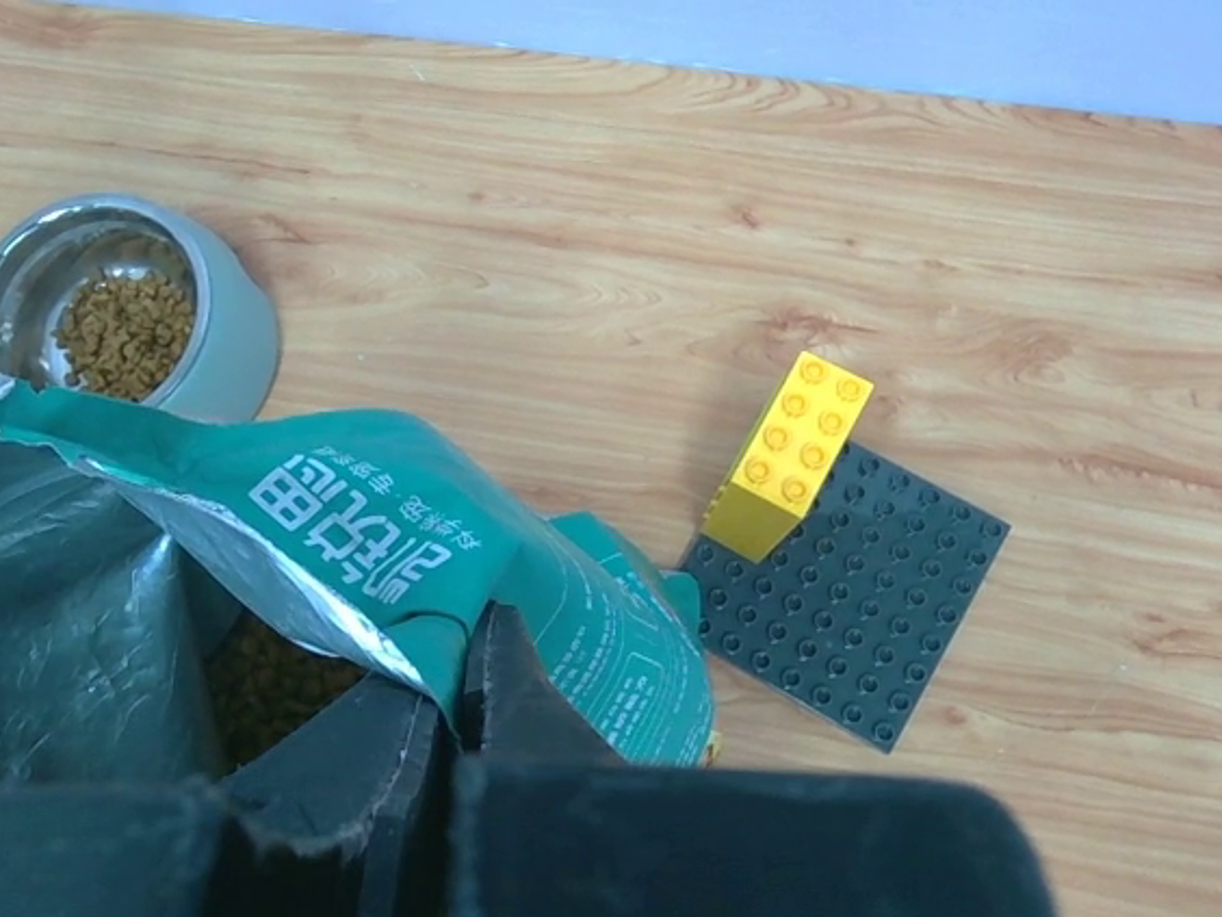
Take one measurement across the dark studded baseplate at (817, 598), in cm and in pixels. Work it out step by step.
Actual size ≈ 12.7 cm
Endpoints: (771, 685), (891, 462)
Size in pixels = sqrt((891 - 771)^2 + (685 - 462)^2) = 253 px
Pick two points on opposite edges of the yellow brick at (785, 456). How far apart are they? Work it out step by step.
Actual size ≈ 3.4 cm
Endpoints: (749, 436), (824, 479)
Size in pixels = sqrt((824 - 749)^2 + (479 - 436)^2) = 86 px
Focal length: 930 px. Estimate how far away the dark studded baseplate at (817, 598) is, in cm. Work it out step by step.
Distance = focal length * actual size / size in pixels = 930 * 12.7 / 253 = 46.7 cm
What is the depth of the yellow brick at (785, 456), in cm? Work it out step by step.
Distance = focal length * actual size / size in pixels = 930 * 3.4 / 86 = 36.8 cm
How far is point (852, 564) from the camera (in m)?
0.46
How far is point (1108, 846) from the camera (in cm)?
42.6
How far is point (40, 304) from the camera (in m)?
0.51
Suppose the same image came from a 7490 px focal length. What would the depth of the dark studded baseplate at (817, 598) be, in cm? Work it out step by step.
Distance = focal length * actual size / size in pixels = 7490 * 12.7 / 253 = 376.0 cm
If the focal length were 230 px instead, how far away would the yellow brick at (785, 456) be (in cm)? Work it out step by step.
Distance = focal length * actual size / size in pixels = 230 * 3.4 / 86 = 9.1 cm
